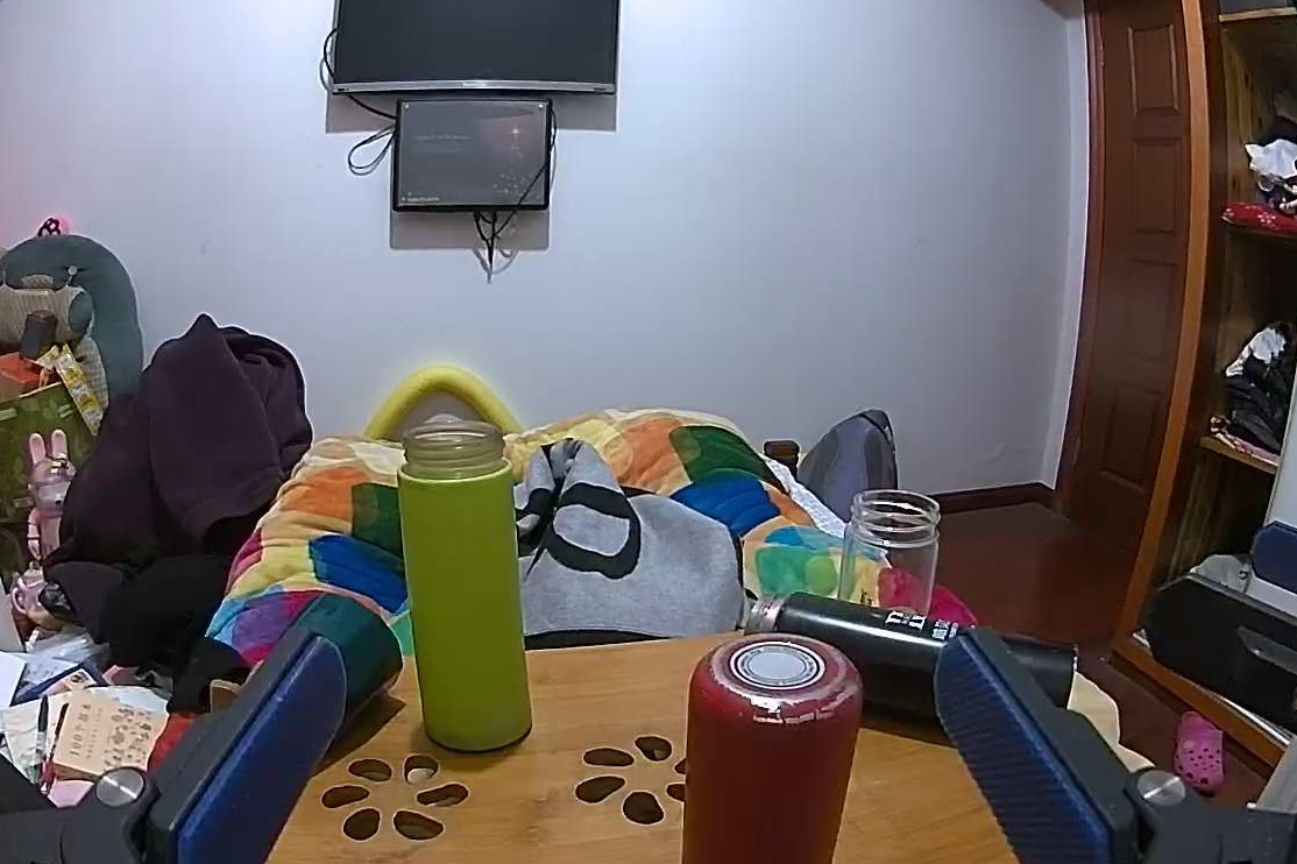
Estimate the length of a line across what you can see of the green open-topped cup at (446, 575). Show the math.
Actual size ≈ 5.9 cm
Endpoints: (407, 578), (518, 570)
Apparent size = √((518 − 407)² + (578 − 570)²) = 111 px
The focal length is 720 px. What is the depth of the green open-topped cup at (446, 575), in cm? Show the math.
Distance from the camera = focal length × actual size / apparent size = 720 × 5.9 / 111 = 38.3 cm
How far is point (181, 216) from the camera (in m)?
1.564
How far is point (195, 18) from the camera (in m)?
1.422
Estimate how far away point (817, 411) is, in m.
2.173
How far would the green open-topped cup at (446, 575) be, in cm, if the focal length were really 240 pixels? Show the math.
Distance from the camera = focal length × actual size / apparent size = 240 × 5.9 / 111 = 12.8 cm
